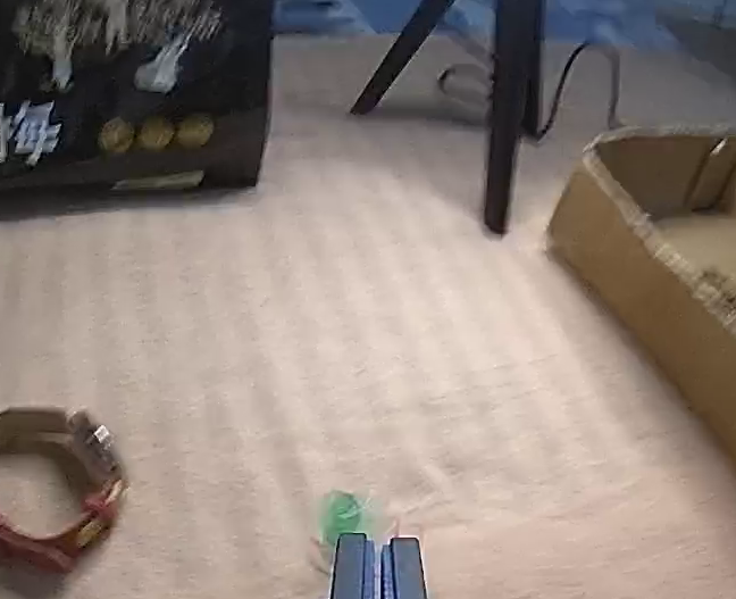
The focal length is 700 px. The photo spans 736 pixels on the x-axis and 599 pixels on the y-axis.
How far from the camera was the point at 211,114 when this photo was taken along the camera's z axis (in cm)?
33.0

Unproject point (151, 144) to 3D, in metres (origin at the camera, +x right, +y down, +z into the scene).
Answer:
(-0.105, -0.077, 0.327)

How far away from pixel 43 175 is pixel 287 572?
0.229 m

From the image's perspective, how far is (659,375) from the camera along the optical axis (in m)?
0.315

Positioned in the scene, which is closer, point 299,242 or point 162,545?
point 162,545

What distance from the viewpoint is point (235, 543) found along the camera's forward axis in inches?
8.98

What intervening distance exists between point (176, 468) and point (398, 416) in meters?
0.090

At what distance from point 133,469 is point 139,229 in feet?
0.453

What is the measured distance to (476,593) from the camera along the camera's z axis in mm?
226

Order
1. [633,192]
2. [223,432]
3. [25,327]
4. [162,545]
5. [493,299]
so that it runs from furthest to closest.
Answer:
[633,192]
[493,299]
[25,327]
[223,432]
[162,545]

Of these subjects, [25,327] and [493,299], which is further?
[493,299]

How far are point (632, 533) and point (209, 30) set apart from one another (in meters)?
0.289

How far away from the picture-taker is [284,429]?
0.265 meters

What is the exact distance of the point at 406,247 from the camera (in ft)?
1.164

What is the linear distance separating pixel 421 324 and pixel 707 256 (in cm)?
19.6

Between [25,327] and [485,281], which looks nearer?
[25,327]

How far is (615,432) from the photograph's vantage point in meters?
0.287

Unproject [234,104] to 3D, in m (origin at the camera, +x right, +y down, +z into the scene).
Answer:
(-0.065, -0.097, 0.330)

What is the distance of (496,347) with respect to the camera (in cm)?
31.4

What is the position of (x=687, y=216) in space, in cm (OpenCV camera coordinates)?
(20.4, -5.7, 41.4)

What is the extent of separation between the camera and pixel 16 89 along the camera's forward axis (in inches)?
11.70

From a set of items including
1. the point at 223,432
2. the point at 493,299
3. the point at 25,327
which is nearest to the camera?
the point at 223,432

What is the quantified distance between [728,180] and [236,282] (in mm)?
324
